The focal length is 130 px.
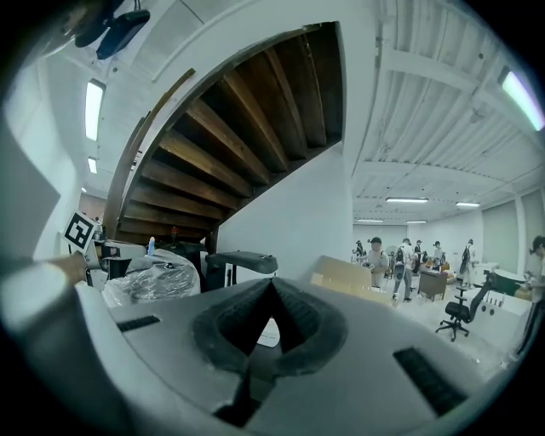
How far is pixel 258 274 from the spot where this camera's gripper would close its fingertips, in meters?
0.985

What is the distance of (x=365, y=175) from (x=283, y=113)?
6.999ft

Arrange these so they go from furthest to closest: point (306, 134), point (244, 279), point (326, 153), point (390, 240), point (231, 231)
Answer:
1. point (390, 240)
2. point (231, 231)
3. point (326, 153)
4. point (306, 134)
5. point (244, 279)

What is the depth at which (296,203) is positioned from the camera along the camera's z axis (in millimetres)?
1459

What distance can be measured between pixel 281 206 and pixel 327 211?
20.89 inches

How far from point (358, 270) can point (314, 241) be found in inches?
21.25

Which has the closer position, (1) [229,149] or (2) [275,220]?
(1) [229,149]

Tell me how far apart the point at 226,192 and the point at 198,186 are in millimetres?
375

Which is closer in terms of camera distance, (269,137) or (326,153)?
(269,137)

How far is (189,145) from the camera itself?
0.766 metres

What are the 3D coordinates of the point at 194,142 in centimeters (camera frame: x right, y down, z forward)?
(-57.9, -55.7, 79.9)

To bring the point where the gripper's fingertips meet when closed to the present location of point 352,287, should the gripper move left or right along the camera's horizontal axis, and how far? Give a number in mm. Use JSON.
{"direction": "right", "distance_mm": 532}

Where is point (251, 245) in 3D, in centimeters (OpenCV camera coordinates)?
(-25.8, 36.9, 160.6)

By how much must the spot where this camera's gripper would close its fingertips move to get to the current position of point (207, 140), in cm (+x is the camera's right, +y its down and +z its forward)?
(-46.1, -60.6, 69.1)

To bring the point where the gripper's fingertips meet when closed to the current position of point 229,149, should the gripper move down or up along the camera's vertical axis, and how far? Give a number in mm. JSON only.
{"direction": "up", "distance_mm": 564}

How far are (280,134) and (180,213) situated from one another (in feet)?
4.569

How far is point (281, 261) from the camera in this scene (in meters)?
1.452

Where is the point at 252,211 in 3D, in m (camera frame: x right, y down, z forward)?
(-0.250, -0.068, 1.642)

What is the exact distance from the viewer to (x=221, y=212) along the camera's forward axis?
1.719m

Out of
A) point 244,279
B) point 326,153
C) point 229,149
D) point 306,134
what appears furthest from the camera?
point 326,153

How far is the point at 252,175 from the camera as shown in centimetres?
133.1

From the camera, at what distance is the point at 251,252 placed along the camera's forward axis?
146.3 cm

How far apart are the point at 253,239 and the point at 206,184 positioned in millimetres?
856

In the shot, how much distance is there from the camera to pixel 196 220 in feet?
5.135

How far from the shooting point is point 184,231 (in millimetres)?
1550

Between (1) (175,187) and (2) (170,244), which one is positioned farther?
(2) (170,244)

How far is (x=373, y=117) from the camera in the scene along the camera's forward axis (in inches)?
30.31
